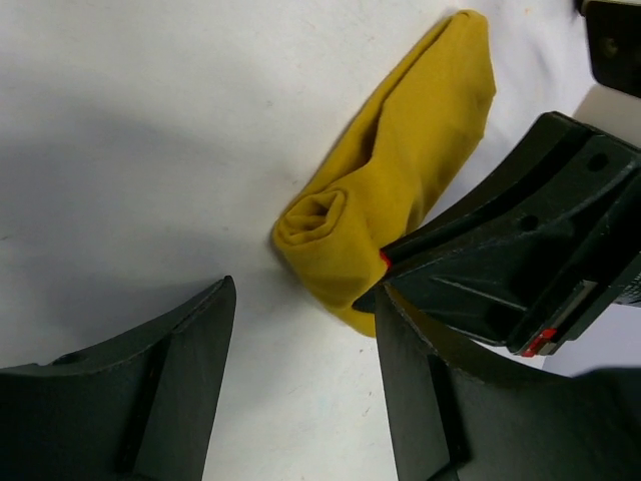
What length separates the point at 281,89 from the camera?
0.475ft

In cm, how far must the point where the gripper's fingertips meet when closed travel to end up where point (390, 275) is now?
4.5

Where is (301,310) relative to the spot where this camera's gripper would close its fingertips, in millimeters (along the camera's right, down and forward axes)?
(-2, 14, 38)

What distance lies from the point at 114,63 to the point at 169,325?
2.84 inches

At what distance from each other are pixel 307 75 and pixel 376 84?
4.3 cm

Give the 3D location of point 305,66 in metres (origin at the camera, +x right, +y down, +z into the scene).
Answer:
(-0.005, -0.068, 0.150)

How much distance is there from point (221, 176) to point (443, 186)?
0.492 ft

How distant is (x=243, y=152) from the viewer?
14.2 cm

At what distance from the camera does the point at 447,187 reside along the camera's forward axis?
0.26 m

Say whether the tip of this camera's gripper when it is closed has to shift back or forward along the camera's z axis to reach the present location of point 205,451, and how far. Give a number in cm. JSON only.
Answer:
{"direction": "back", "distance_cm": 3.3}

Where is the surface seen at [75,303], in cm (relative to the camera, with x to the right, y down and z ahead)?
(-7.2, 1.8, 11.6)

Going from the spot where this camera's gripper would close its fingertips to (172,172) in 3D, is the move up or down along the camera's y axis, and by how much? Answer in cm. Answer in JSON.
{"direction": "up", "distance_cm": 4.0}

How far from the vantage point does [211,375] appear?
4.75 inches

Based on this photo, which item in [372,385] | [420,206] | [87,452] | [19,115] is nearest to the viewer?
[87,452]

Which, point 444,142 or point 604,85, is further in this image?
point 444,142

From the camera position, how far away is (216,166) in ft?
0.44

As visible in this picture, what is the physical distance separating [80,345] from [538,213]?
0.17m

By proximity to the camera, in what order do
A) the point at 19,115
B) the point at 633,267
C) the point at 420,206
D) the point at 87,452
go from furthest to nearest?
the point at 420,206
the point at 633,267
the point at 19,115
the point at 87,452

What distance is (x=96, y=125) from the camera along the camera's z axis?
0.11 meters

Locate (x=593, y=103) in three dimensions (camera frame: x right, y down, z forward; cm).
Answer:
(12.5, -6.4, 17.7)

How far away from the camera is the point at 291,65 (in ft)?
0.48

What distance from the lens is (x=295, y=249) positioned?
153 mm

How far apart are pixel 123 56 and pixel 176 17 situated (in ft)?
0.07

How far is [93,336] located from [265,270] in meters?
0.07

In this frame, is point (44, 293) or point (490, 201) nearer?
point (44, 293)

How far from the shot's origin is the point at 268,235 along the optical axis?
161 mm

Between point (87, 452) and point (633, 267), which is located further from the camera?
point (633, 267)
